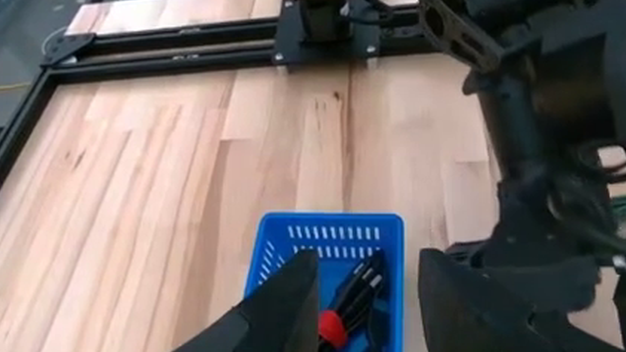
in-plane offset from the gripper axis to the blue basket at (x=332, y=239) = Left 0.8 cm and down 11.9 cm.
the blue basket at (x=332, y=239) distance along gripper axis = 26.5 cm.
